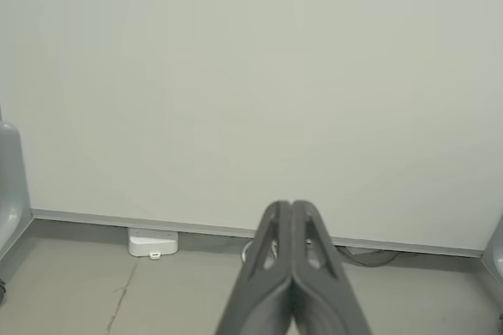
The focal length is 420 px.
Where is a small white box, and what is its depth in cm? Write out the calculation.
Position in the image: (152, 242)
Edge pixels: (128, 242), (178, 246)
Size in pixels = √((178 - 128)² + (246 - 242)²) = 50 px
Physical size ≈ 9.5 cm
Distance = focal length · physical size / size in pixels = 420 · 9.5 / 50 = 79.8 cm
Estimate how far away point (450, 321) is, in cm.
82.6
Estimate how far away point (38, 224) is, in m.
0.849
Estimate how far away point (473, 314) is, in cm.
85.5
